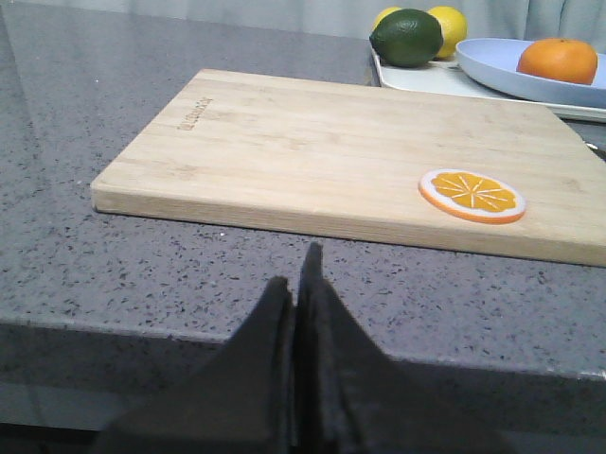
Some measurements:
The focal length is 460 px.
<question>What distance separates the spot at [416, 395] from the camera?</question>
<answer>7.0 cm.</answer>
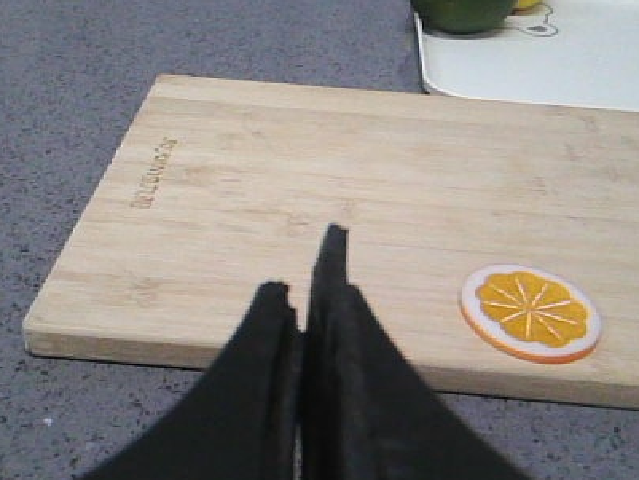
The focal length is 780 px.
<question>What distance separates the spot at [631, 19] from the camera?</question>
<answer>68.1 cm.</answer>
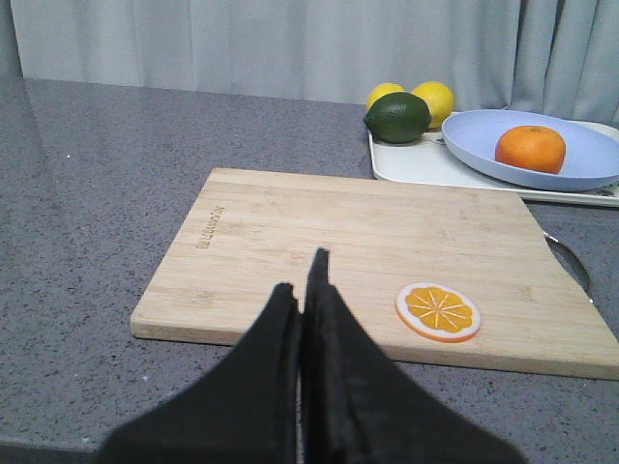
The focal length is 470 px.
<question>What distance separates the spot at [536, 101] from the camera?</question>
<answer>78.5 cm.</answer>
